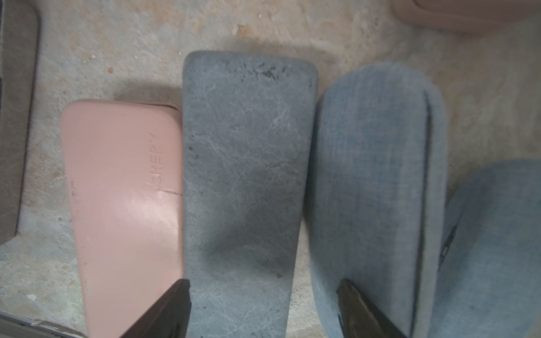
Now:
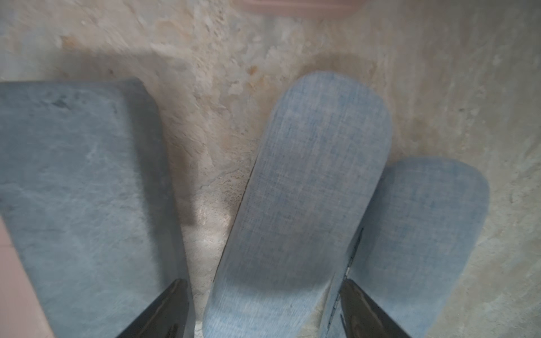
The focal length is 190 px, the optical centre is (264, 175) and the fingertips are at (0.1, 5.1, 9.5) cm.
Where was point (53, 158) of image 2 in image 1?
[246, 119]
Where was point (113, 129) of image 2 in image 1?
[303, 100]
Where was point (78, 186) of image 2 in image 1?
[257, 146]
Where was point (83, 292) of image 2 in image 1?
[227, 244]
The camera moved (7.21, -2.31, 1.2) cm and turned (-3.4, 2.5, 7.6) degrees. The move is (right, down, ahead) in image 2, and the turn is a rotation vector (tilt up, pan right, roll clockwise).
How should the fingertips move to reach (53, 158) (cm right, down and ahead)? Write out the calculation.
Same point in image 1: (246, 119)
Lens distortion: small
With the camera's turn undone = (246, 119) rotated by (3.4, -2.5, -7.6) degrees = (229, 110)
Disparity in x = 229 - 53 = 176 px
Pixels from centre = 229 - 264 = -35 px
Depth = (focal length * move right - pixels from centre * move ahead) / disparity = (190 * 7.21 - (-35) * 1.2) / 176 = (1369.9 - (-42)) / 176 = 1411.9 / 176 = 8.0 cm
Right of the camera = (x - centre x) * depth / focal length = (53 - 264) * 8.0 / 190 = -8.9 cm
Down from the camera = (y - centre y) * depth / focal length = (158 - 175) * 8.0 / 190 = -0.7 cm
From the fingertips = (right, down, depth) - fingertips = (-8.9, -0.7, 8.0) - (0.1, 5.1, 9.5) = (-9.0, -5.8, -1.5) cm
Would closing now pinch that exact spot? no
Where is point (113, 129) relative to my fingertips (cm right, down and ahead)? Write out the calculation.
Same point in image 1: (303, 100)
Lens distortion: small
With the camera's turn undone = (303, 100) rotated by (3.4, -2.5, -7.6) degrees = (284, 83)
Disparity in x = 284 - 113 = 171 px
Pixels from centre = 284 - 264 = 20 px
Depth = (focal length * move right - pixels from centre * move ahead) / disparity = (190 * 7.21 - 20 * 1.2) / 171 = (1369.9 - 24) / 171 = 1345.9 / 171 = 7.9 cm
Right of the camera = (x - centre x) * depth / focal length = (113 - 264) * 7.9 / 190 = -6.3 cm
Down from the camera = (y - centre y) * depth / focal length = (129 - 175) * 7.9 / 190 = -1.9 cm
From the fingertips = (right, down, depth) - fingertips = (-6.3, -1.9, 7.9) - (0.1, 5.1, 9.5) = (-6.4, -7.0, -1.6) cm
Would closing now pinch that exact spot? no
